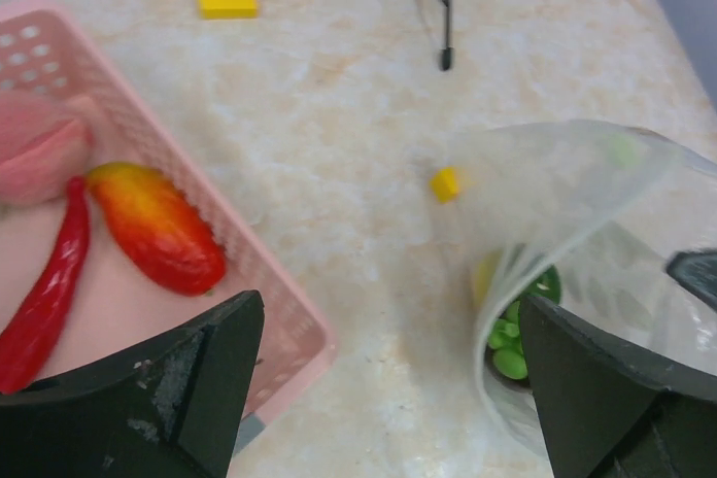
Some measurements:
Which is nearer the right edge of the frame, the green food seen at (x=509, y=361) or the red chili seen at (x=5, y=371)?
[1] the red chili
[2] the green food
2
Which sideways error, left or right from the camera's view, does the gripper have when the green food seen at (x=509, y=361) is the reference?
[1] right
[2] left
2
